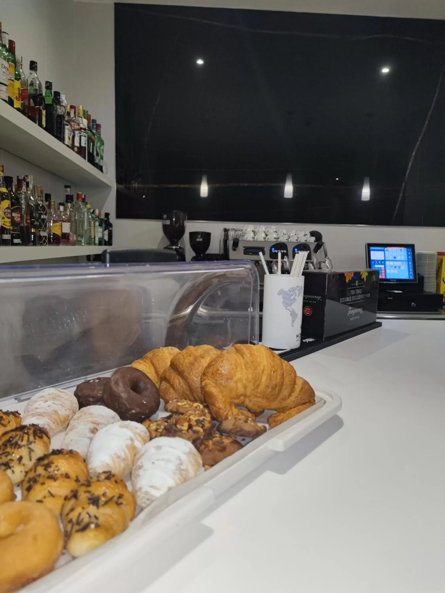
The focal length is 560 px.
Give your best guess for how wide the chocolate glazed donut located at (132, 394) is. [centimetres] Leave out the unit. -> 7.1
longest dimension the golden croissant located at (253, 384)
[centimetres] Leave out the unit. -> 15.0
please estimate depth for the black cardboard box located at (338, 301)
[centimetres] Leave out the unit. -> 125.7
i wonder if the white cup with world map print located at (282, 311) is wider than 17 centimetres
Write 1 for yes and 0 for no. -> 0
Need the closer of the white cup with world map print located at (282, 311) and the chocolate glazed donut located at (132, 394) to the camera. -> chocolate glazed donut
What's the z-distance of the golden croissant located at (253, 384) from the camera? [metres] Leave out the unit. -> 0.736
